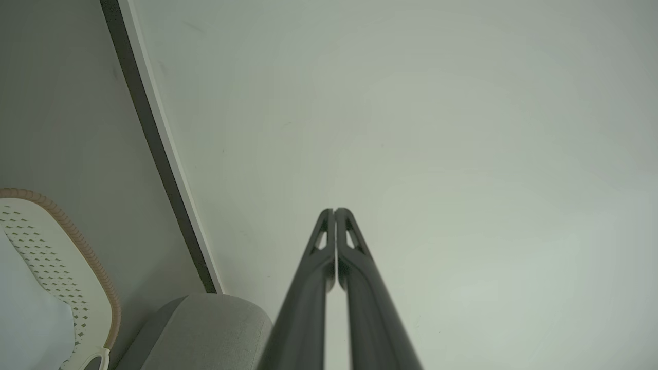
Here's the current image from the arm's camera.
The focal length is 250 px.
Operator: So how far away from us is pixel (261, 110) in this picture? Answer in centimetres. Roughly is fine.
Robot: 61
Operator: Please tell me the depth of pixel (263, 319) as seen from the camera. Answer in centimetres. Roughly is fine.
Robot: 66
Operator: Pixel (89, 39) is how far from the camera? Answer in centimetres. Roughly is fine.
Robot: 48
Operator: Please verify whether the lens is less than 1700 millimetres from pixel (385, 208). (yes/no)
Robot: Yes
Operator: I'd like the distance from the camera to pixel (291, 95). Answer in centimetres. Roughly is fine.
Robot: 59
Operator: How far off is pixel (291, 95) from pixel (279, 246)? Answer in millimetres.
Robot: 486
